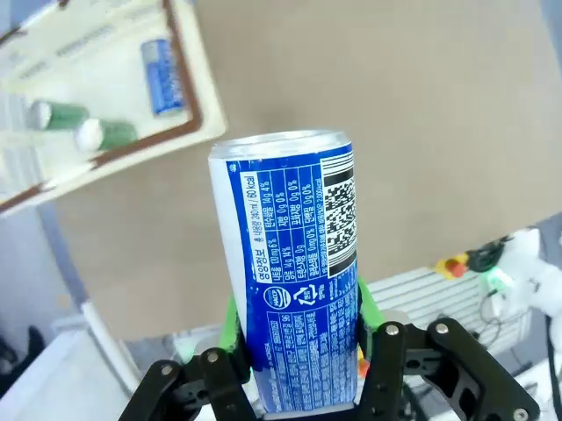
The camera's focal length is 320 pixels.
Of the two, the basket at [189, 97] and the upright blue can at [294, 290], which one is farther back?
the basket
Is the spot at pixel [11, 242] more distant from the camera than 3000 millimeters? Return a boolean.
false
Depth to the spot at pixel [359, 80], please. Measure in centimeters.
50.3 centimeters
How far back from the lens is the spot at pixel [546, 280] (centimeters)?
56.1 centimeters
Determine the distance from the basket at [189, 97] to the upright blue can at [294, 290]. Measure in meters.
0.264 meters
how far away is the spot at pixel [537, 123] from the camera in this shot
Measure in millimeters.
530 millimeters
